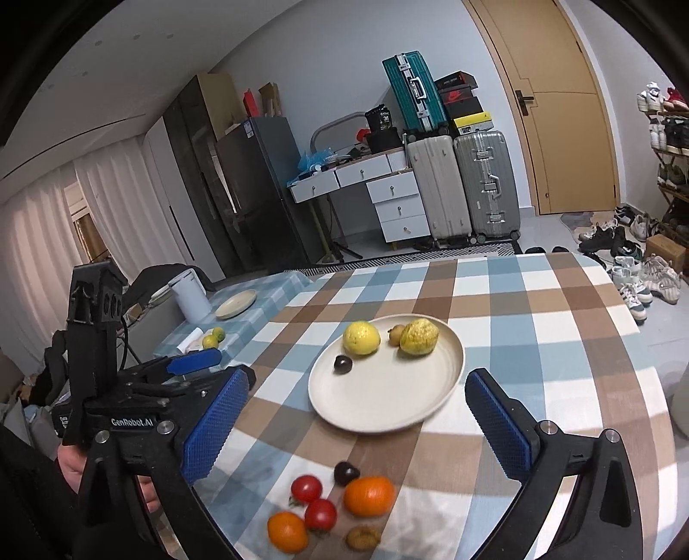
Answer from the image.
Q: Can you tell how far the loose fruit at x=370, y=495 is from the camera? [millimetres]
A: 167 mm
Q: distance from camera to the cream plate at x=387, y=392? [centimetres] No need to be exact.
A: 31 cm
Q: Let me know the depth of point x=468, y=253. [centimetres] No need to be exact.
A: 163 cm
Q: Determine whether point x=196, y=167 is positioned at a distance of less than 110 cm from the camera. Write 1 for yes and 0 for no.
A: 0
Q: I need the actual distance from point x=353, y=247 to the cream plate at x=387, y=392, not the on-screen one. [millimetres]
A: 2236 mm
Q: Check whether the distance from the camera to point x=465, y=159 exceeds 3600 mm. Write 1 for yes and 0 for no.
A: 0
